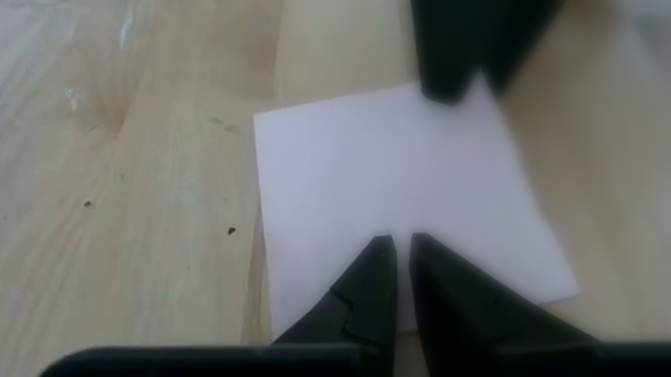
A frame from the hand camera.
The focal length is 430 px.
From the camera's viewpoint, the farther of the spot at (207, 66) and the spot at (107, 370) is the spot at (207, 66).
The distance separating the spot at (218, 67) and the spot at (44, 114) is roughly 4.7 centimeters.
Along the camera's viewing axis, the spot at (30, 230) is 9.7 centimeters out.
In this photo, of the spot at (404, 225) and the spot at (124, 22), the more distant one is the spot at (124, 22).
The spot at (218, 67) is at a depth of 12.4 centimeters.
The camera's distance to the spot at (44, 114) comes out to 11.9 centimeters.
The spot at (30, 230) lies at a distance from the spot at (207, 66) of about 6.0 centimeters.
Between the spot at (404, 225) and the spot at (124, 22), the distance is 10.6 centimeters.
